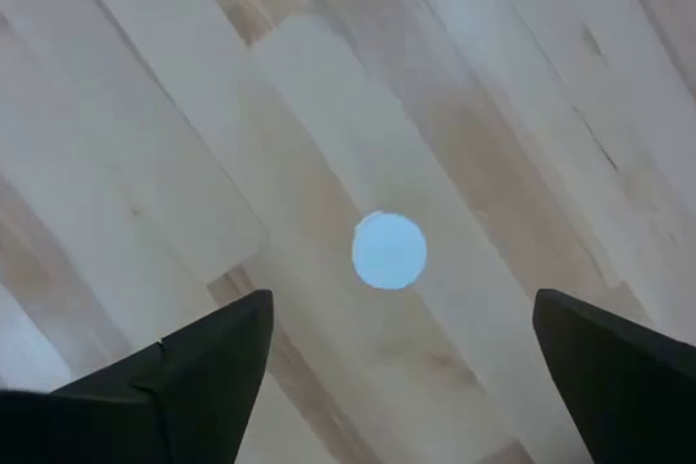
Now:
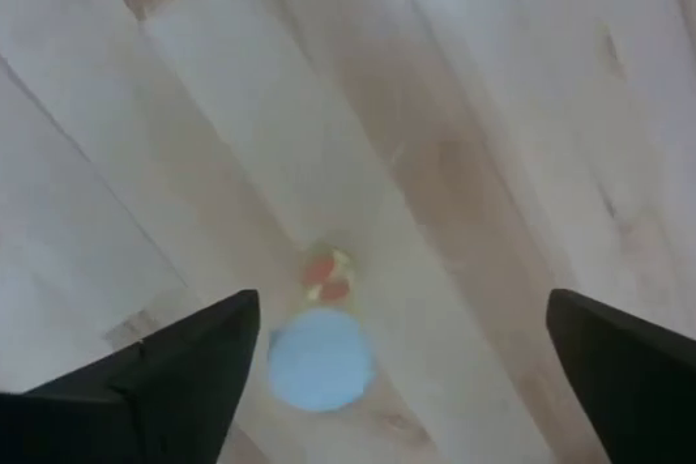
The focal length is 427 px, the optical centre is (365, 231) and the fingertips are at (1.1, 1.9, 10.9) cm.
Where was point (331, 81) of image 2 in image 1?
[383, 82]
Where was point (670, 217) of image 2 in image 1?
[665, 167]
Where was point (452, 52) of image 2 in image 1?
[471, 56]
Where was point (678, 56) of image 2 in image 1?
[647, 40]
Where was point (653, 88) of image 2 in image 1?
[631, 66]
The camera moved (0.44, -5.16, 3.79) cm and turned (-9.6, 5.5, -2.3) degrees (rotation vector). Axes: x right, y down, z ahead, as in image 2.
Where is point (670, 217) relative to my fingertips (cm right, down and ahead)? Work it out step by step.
Same point in image 1: (665, 167)
Lens distortion: small
Without the rotation = (665, 167) rotated by (9.6, -5.5, 2.3) degrees = (620, 109)
Disparity in y = 109 - 217 = -108 px
Pixels from centre = 109 - 231 = -122 px
Depth = (focal length × move down - pixels from centre × move ahead) / disparity = (427 × (-5.16) - (-122) × 3.79) / (-108) = (-2203.32 - (-462.38)) / (-108) = -1740.94 / (-108) = 16.1 cm
Right of the camera ≈ 11.7 cm
Down from the camera ≈ -0.5 cm
From the fingertips = (right, down, depth) - fingertips = (11.7, -0.5, 16.1) - (1.1, 1.9, 10.9) = (10.6, -2.4, 5.2) cm
Between the fingers? no
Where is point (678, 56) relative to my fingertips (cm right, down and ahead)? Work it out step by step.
Same point in image 1: (647, 40)
Lens distortion: small
Without the rotation = (647, 40) rotated by (9.6, -5.5, 2.3) degrees = (622, -27)
Disparity in y = -27 - 56 = -83 px
Pixels from centre = -27 - 231 = -258 px
Depth = (focal length × move down - pixels from centre × move ahead) / disparity = (427 × (-5.16) - (-258) × 3.79) / (-83) = (-2203.32 - (-977.82)) / (-83) = -1225.5 / (-83) = 14.8 cm
Right of the camera = (x - centre x) × depth / focal length = (678 - 365) × 14.8 / 427 = 10.8 cm
Down from the camera = (y - centre y) × depth / focal length = (56 - 231) × 14.8 / 427 = -6.1 cm
From the fingertips = (right, down, depth) - fingertips = (10.8, -6.1, 14.8) - (1.1, 1.9, 10.9) = (9.7, -8.0, 3.9) cm
Between the fingers? no
